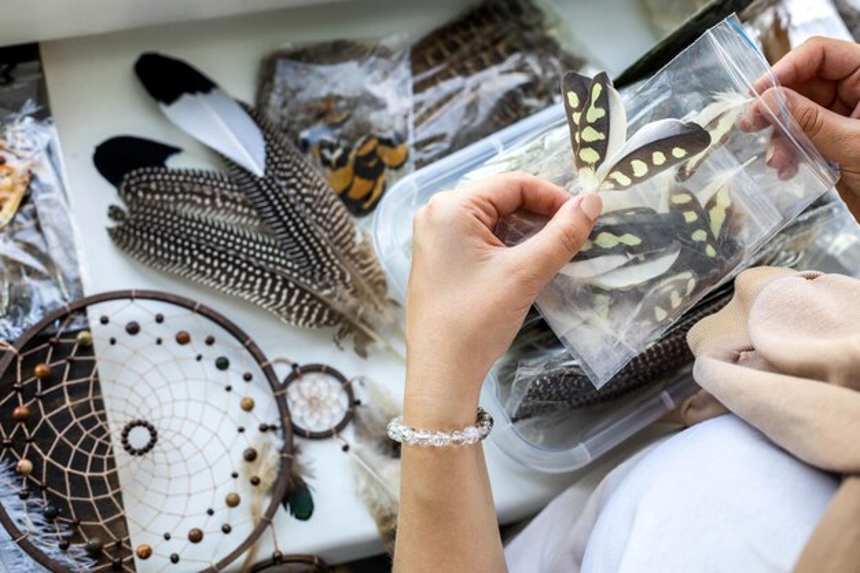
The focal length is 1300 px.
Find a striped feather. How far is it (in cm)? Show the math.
Pixel: (232, 272)
Endpoints: (111, 215), (372, 333)
Apparent size = √((372 − 111)² + (333 − 215)²) = 286 px
True size ≈ 21.4 cm
Depth = focal length × true size ÷ apparent size = 1300 × 21.4 ÷ 286 = 97.3 cm
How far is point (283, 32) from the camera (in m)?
1.04
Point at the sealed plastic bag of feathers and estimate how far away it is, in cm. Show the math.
Pixel: (668, 194)
Endpoints: (569, 348), (759, 54)
Apparent size = √((759 − 569)² + (348 − 54)²) = 350 px
True size ≈ 22.2 cm
Depth = focal length × true size ÷ apparent size = 1300 × 22.2 ÷ 350 = 82.5 cm
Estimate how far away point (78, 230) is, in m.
0.98
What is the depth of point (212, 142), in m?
0.98
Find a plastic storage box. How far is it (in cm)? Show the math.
Pixel: (510, 437)
Endpoints: (425, 168), (601, 454)
Apparent size = √((601 − 425)² + (454 − 168)²) = 336 px
True size ≈ 25.3 cm
Depth = focal length × true size ÷ apparent size = 1300 × 25.3 ÷ 336 = 97.9 cm
